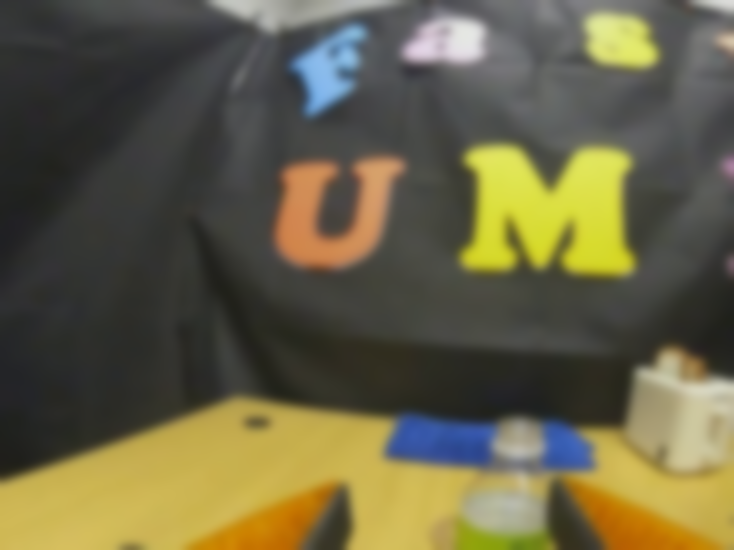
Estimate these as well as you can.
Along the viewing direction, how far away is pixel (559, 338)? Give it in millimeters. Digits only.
619
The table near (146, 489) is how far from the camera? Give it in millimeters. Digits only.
356
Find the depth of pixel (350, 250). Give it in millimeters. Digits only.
803
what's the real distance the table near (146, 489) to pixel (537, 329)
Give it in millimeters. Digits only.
657
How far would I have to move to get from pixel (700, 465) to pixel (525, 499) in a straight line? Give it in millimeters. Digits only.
448
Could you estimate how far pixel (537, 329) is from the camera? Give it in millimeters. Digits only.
637
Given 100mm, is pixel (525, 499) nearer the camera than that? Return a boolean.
false
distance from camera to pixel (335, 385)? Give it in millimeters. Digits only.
757
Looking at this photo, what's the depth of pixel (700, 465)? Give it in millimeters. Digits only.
339
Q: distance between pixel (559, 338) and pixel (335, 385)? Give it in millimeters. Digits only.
437
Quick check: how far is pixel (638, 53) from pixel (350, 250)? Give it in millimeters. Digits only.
858
